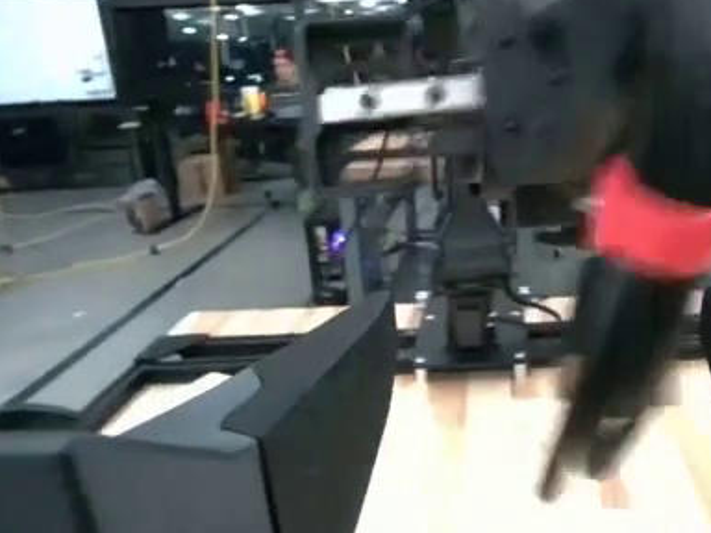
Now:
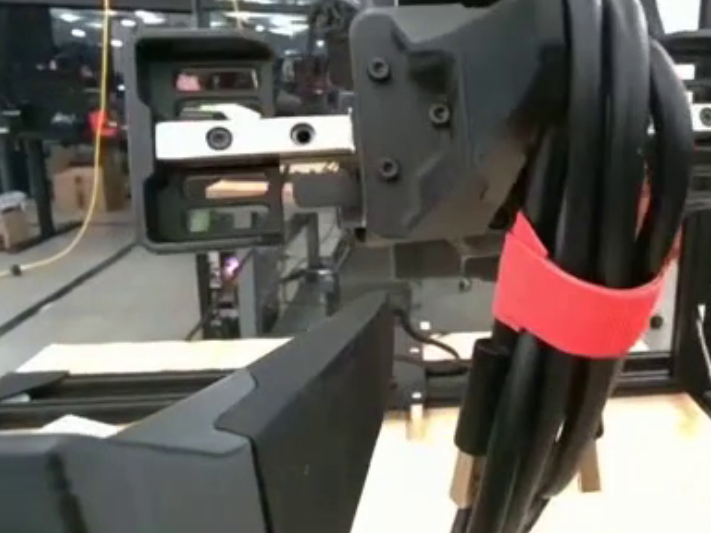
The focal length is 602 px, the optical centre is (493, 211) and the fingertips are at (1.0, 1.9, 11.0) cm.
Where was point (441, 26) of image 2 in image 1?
out of view
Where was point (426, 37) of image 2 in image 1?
[543, 3]
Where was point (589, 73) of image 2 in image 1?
[682, 27]
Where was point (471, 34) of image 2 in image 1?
out of view
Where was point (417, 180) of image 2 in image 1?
[535, 130]
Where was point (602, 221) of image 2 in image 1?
[690, 159]
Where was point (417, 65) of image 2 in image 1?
[534, 29]
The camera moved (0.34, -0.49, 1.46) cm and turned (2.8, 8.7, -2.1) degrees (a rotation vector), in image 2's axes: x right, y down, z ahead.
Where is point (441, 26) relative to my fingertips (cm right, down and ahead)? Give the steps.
In image 1: out of view, so can't triangulate
Depth by eye: about 14.4 cm
Right of the camera = (x - centre x) * depth / focal length = (441 - 493) * 14.4 / 602 = -1.2 cm
Down from the camera = (y - centre y) * depth / focal length = (26 - 211) * 14.4 / 602 = -4.4 cm
From the fingertips = (right, down, depth) - fingertips = (-1.2, -4.4, 14.4) - (1.0, 1.9, 11.0) = (-2.2, -6.3, 3.4) cm
Is that point where the fingertips would close? no
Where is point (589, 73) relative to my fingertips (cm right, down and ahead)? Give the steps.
In image 1: (682, 27)
Lens distortion: small
With the camera's turn undone = (682, 27) rotated by (-2.8, -8.7, 2.1) degrees = (589, 70)
Shift in y = 70 - 73 = -3 px, too small to triangulate
Depth by eye: about 9.4 cm
Right of the camera = (x - centre x) * depth / focal length = (589 - 493) * 9.4 / 602 = 1.5 cm
Down from the camera = (y - centre y) * depth / focal length = (73 - 211) * 9.4 / 602 = -2.2 cm
From the fingertips = (right, down, depth) - fingertips = (1.5, -2.2, 9.4) - (1.0, 1.9, 11.0) = (0.5, -4.1, -1.6) cm
Is that point where the fingertips would close? no
